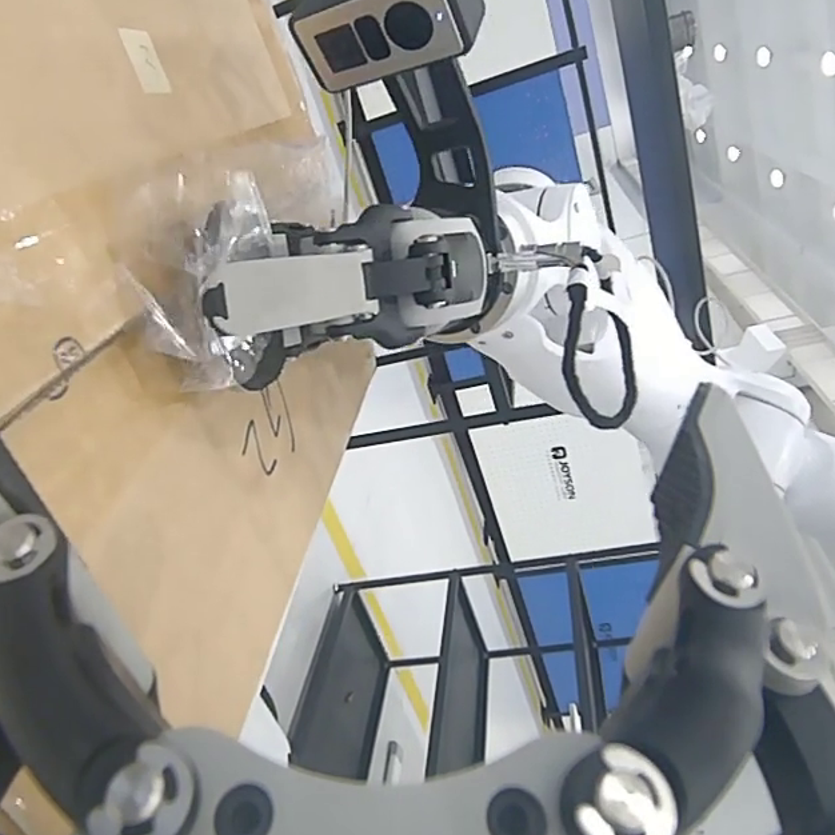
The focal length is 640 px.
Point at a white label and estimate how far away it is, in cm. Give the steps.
Pixel: (139, 46)
Endpoints: (132, 30), (158, 92)
Size in the image = √((158 - 132)² + (92 - 30)²) = 67 px
True size ≈ 2.0 cm
Depth = focal length · true size / size in the image = 640 · 2.0 / 67 = 19.1 cm
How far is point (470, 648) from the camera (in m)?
1.791
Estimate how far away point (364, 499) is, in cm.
238.5
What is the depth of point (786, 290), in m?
5.197
